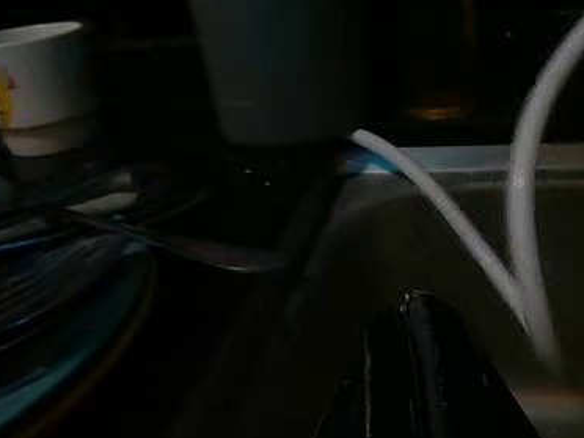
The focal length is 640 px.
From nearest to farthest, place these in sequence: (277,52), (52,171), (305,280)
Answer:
(305,280) < (277,52) < (52,171)

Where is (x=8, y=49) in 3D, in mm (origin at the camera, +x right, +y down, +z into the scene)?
(-184, -111, 433)

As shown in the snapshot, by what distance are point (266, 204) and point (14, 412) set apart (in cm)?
20.2

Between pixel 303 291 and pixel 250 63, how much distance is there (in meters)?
0.154

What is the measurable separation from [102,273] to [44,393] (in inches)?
2.52

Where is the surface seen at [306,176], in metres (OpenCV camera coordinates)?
(0.010, -0.026, 0.389)

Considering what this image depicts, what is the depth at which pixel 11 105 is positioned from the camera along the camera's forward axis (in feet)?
1.478

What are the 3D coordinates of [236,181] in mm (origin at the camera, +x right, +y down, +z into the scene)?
(-33, -23, 386)

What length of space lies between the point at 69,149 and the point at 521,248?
343 mm

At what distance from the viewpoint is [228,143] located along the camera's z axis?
0.442 metres

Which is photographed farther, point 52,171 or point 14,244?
point 52,171

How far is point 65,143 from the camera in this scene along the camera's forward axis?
1.545 ft

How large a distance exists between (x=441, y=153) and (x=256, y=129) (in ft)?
0.405

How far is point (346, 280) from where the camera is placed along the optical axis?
36.8 centimetres

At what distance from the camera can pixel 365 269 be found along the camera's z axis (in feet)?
1.264

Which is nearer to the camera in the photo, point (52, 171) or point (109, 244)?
point (109, 244)

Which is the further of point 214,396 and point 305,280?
point 305,280

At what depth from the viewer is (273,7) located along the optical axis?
0.375 m

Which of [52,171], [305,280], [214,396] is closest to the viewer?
[214,396]

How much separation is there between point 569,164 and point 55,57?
1.143ft

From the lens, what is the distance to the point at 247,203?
0.358m

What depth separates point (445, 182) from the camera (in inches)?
16.01

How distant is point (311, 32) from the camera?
383 millimetres
